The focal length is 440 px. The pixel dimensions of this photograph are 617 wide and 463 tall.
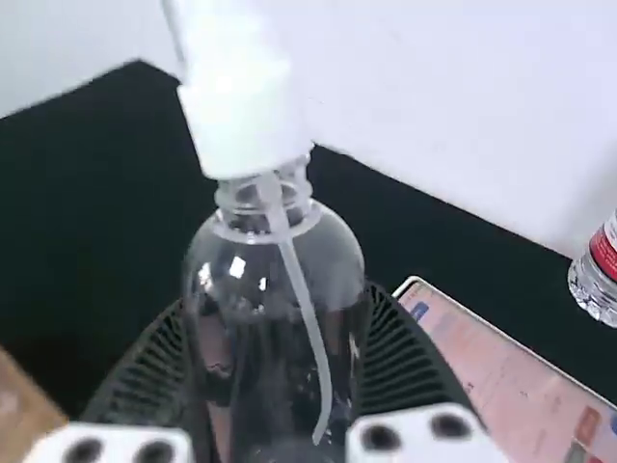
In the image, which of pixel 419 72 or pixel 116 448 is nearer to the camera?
pixel 116 448

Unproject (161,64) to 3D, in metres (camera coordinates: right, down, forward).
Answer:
(-0.166, -0.191, 0.516)

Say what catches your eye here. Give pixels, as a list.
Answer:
- clear bottle (275, 289)

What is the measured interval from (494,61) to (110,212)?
311 mm

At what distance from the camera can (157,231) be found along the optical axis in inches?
12.87

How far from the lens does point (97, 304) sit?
0.28m

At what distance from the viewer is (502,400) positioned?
0.25 m

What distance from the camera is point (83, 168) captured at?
14.52 inches

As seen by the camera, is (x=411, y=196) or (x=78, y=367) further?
(x=411, y=196)

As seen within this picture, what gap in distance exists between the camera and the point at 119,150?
0.39m

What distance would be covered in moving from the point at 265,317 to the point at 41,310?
23.5 cm

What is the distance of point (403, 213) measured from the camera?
361mm

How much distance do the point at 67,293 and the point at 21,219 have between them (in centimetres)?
8.4

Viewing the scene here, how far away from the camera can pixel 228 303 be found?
3.81 inches

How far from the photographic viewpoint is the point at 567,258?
353mm

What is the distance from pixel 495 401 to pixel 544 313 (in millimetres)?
88

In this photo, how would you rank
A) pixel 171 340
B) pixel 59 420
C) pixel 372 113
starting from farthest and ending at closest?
pixel 372 113
pixel 59 420
pixel 171 340

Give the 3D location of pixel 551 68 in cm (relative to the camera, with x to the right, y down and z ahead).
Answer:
(17.4, -11.1, 30.6)
